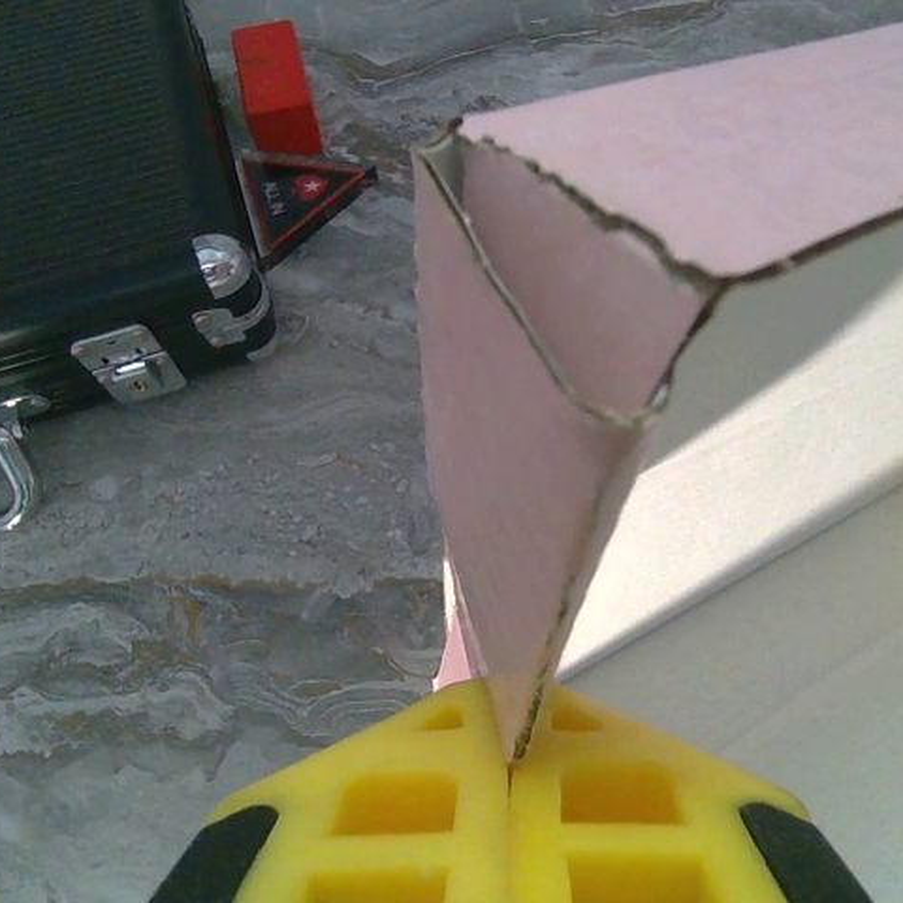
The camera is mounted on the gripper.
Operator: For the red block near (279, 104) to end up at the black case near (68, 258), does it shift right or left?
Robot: Left.
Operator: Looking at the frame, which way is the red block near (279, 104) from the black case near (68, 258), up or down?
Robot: Up.
